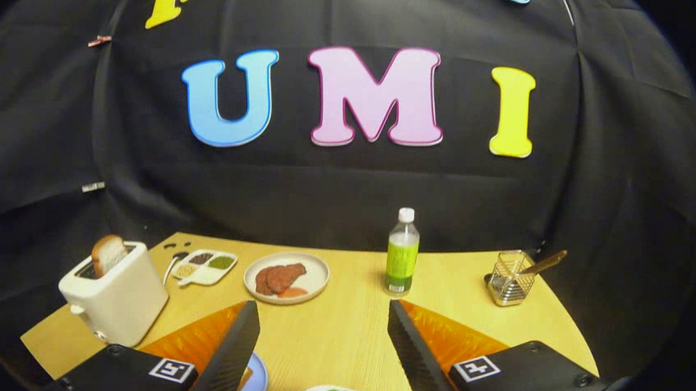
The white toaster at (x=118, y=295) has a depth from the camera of 280 millimeters.
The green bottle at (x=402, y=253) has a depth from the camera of 488 millimeters.
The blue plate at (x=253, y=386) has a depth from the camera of 267 millimeters.
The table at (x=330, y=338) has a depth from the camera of 399 millimeters.
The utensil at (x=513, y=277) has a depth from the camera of 462 millimeters.
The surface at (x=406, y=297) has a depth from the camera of 517 millimeters.
